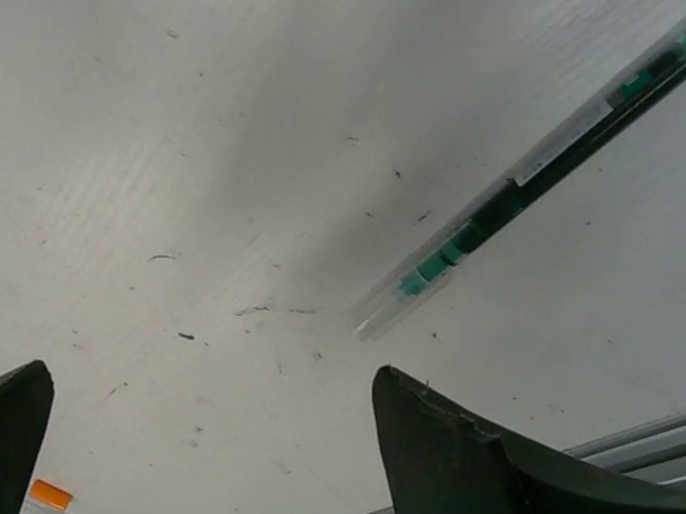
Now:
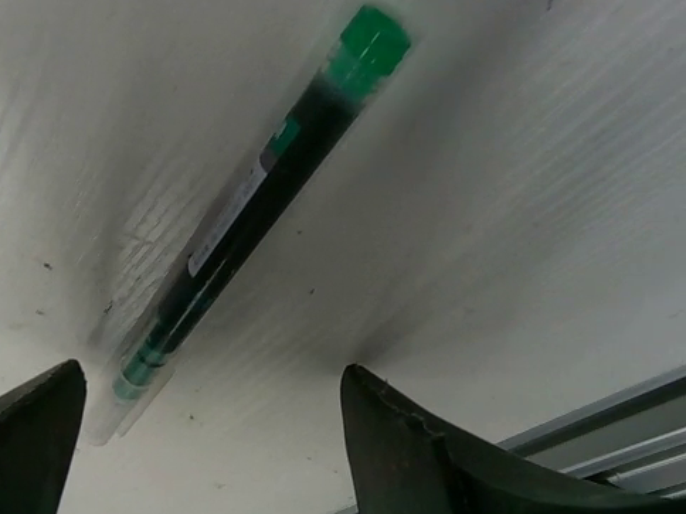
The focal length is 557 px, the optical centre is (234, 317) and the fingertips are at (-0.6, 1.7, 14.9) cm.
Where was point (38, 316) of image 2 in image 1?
[366, 217]
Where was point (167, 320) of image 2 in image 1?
[481, 223]
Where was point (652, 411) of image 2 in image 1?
out of view
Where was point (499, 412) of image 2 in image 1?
out of view
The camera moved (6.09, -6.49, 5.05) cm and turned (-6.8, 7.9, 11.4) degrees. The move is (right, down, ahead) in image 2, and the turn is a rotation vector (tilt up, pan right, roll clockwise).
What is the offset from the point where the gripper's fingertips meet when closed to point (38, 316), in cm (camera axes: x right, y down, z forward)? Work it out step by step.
Same point in image 1: (366, 217)
Lens distortion: small
Corrected for the turn = (366, 217) rotated by (6.8, -7.9, -11.4) degrees = (261, 133)
Disparity in x = 261 - 38 = 223 px
Pixels from centre = 261 - 234 = 27 px
Depth = (focal length · move right - pixels from centre · move ahead) / disparity = (557 · 6.09 - 27 · 5.05) / 223 = (3392.13 - 136.35) / 223 = 3255.78 / 223 = 14.6 cm
Right of the camera = (x - centre x) · depth / focal length = (38 - 234) · 14.6 / 557 = -5.1 cm
Down from the camera = (y - centre y) · depth / focal length = (316 - 317) · 14.6 / 557 = 0.0 cm
Offset = (right, down, depth) - fingertips = (-5.1, 0.0, 14.6) - (-0.6, 1.7, 14.9) = (-4.5, -1.7, -0.3) cm
Between the fingers? maybe
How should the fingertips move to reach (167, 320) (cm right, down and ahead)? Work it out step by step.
Same point in image 1: (481, 223)
Lens distortion: small
Corrected for the turn = (481, 223) rotated by (6.8, -7.9, -11.4) degrees = (371, 121)
Disparity in x = 371 - 167 = 204 px
Pixels from centre = 371 - 234 = 137 px
Depth = (focal length · move right - pixels from centre · move ahead) / disparity = (557 · 6.09 - 137 · 5.05) / 204 = (3392.13 - 691.85) / 204 = 2700.28 / 204 = 13.2 cm
Right of the camera = (x - centre x) · depth / focal length = (167 - 234) · 13.2 / 557 = -1.6 cm
Down from the camera = (y - centre y) · depth / focal length = (320 - 317) · 13.2 / 557 = 0.1 cm
Offset = (right, down, depth) - fingertips = (-1.6, 0.1, 13.2) - (-0.6, 1.7, 14.9) = (-1.0, -1.6, -1.7) cm
Between the fingers? no
